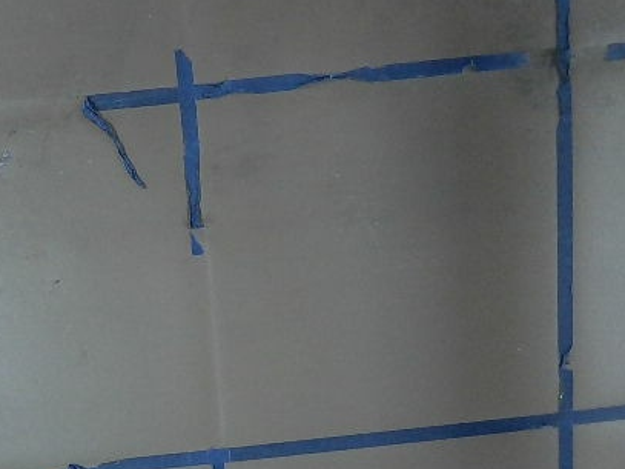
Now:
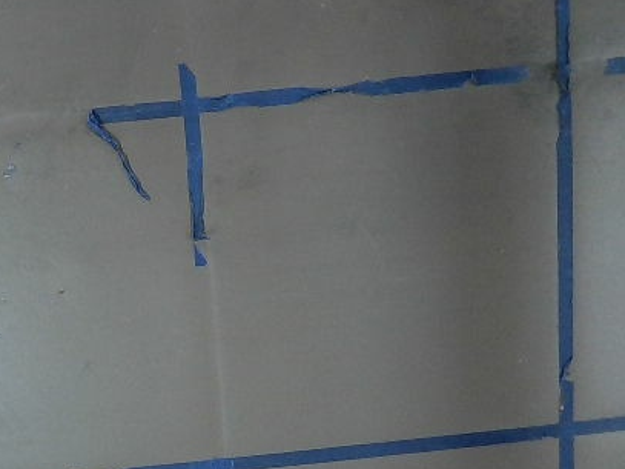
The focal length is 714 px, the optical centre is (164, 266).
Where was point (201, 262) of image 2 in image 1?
[198, 250]
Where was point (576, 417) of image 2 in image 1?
[575, 406]
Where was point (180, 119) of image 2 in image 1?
[176, 106]
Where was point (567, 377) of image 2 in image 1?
[566, 365]
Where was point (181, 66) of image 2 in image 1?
[178, 53]
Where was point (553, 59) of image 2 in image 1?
[553, 44]
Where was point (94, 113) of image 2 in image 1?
[89, 100]
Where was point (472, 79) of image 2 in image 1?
[471, 65]
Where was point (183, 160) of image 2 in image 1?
[179, 148]
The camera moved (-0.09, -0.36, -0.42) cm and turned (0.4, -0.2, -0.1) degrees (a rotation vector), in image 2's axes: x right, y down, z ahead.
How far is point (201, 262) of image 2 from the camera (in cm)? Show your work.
Same point in image 1: (198, 250)
Lens distortion: small
With the camera's turn undone = (198, 250) rotated by (-0.4, 0.2, 0.1) degrees = (201, 255)
Disparity in y = 255 − 262 = -7 px, too small to triangulate
Estimated depth ≈ 46.6 cm
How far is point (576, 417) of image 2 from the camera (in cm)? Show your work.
Same point in image 1: (575, 406)
Lens distortion: small
With the camera's turn undone = (575, 406) rotated by (-0.4, 0.2, 0.1) degrees = (579, 412)
Disparity in y = 412 − 417 = -5 px, too small to triangulate
Estimated depth ≈ 49.0 cm
